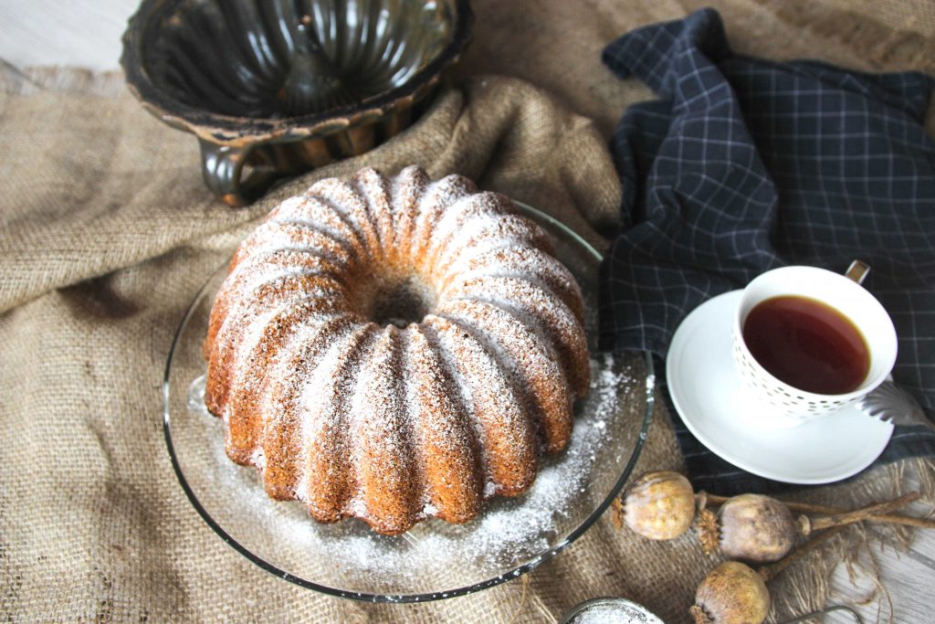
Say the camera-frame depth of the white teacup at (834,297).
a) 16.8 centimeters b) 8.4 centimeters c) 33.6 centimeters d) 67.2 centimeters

d) 67.2 centimeters

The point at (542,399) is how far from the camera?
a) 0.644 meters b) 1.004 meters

a) 0.644 meters

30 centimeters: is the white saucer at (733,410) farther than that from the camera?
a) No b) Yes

b) Yes

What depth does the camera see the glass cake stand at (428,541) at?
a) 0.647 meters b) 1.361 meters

a) 0.647 meters

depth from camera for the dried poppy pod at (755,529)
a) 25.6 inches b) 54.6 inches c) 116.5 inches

a) 25.6 inches

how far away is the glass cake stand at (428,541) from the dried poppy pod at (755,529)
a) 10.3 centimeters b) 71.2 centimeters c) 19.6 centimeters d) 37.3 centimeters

c) 19.6 centimeters

